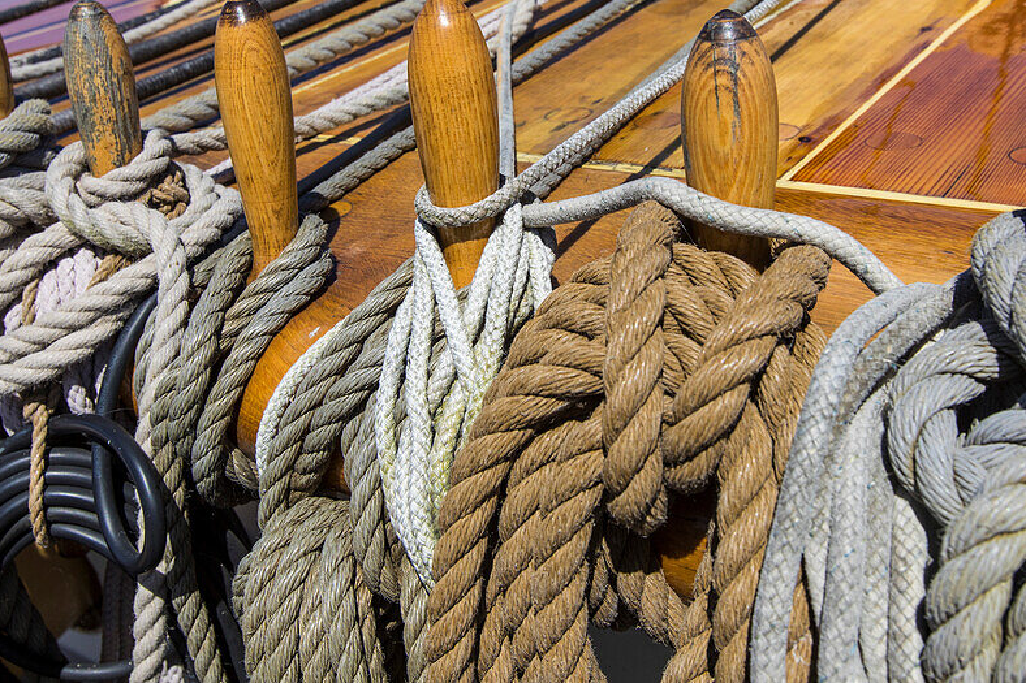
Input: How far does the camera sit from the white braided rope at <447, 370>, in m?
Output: It's about 0.622 m away.
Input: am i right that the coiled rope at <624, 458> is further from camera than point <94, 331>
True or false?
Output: False
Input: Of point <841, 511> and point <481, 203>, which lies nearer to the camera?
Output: Point <841, 511> is nearer.
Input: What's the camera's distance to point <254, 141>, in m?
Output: Around 0.683 m.
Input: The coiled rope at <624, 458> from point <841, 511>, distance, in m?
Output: 0.101 m
